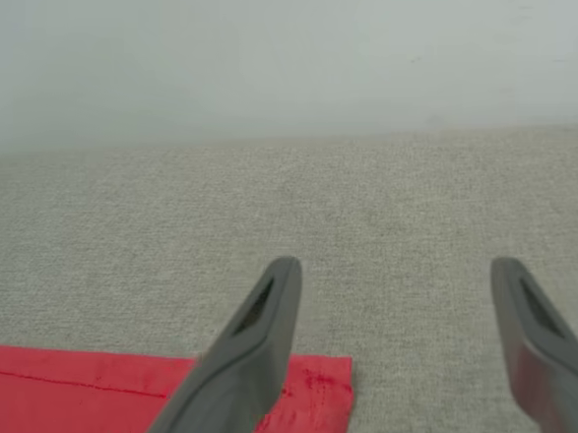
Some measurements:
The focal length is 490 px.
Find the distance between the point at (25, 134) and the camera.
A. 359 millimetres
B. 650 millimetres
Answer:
B. 650 millimetres
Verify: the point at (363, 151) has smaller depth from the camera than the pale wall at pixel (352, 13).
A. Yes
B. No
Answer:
A. Yes
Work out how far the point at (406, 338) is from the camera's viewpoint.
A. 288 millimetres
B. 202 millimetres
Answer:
B. 202 millimetres
